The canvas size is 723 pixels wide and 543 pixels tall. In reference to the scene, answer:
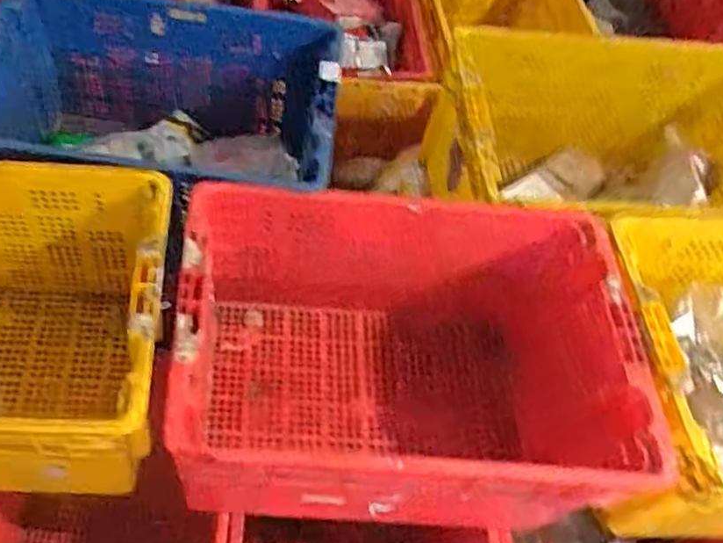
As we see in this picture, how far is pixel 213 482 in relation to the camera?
0.84 metres

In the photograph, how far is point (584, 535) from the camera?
1.29 meters

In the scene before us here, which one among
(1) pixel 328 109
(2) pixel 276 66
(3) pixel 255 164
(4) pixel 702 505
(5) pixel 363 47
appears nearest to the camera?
(4) pixel 702 505

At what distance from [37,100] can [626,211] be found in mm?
1156

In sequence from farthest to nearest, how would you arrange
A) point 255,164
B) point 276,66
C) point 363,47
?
point 363,47 → point 276,66 → point 255,164

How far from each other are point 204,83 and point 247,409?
2.196ft

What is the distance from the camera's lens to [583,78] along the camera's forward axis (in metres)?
1.34

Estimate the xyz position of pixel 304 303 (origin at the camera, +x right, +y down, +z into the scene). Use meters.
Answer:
(-0.103, 0.054, 1.196)

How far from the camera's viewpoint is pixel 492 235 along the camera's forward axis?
3.521 ft

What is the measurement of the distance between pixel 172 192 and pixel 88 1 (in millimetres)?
431

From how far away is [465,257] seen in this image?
1.11 metres

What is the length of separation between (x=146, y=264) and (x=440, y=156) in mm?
741

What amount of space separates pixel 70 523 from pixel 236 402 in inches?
17.41

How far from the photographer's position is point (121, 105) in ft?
4.72

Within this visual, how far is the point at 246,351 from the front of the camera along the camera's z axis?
3.778 ft

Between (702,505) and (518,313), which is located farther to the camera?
(518,313)

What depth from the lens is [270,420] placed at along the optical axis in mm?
1099

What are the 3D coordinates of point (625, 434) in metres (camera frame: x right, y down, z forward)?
(0.300, 0.189, 0.881)

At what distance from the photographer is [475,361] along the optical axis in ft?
3.77

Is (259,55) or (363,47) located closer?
(259,55)

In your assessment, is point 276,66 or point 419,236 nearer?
point 419,236

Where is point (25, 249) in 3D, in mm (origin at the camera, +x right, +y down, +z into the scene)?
(-538, -34, 1049)

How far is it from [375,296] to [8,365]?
612 mm
